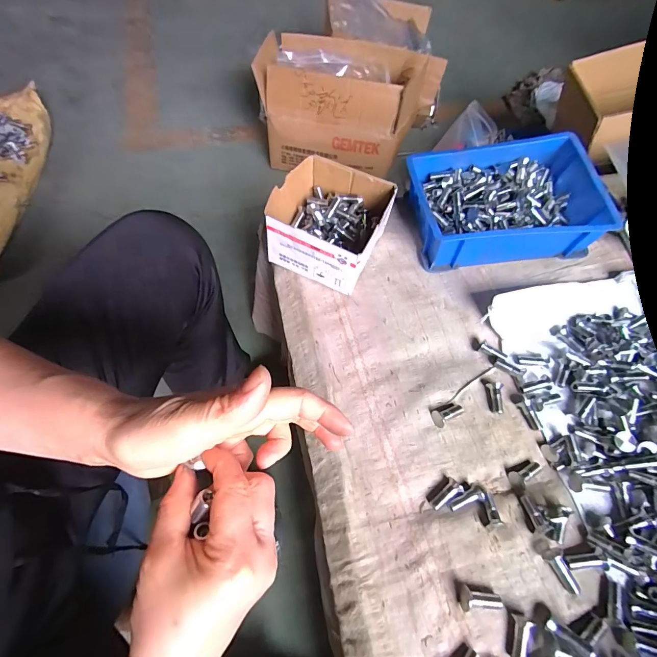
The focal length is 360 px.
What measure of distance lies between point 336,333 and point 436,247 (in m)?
0.178

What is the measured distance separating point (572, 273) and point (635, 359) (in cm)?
15.6

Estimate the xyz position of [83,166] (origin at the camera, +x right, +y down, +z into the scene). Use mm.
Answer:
(-743, -494, 1105)

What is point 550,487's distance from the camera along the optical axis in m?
0.392

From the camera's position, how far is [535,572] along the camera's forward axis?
348 mm

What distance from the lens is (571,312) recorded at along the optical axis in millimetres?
510

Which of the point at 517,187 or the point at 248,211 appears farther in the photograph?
the point at 248,211

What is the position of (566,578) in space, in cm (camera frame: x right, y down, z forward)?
(22.2, 23.3, 33.8)

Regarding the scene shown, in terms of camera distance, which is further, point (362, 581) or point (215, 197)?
point (215, 197)

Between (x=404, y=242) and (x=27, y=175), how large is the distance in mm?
1124

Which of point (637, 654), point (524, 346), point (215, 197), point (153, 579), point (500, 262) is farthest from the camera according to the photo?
point (215, 197)

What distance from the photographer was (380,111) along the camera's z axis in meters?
0.931

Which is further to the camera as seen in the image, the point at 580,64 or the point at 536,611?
the point at 580,64

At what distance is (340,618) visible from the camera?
1.118 ft

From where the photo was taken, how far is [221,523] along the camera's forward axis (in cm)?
19.3

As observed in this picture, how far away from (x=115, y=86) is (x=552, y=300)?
151.5 cm

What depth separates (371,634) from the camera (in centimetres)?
31.8

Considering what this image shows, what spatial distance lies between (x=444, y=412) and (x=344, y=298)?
0.194 meters

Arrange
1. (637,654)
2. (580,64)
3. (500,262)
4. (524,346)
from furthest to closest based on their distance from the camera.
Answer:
(580,64) > (500,262) > (524,346) > (637,654)

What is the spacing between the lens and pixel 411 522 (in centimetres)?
36.4

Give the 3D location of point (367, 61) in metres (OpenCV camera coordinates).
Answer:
(0.109, -0.757, 1.034)

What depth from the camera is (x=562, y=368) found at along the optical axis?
455 mm

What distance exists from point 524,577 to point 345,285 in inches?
14.34
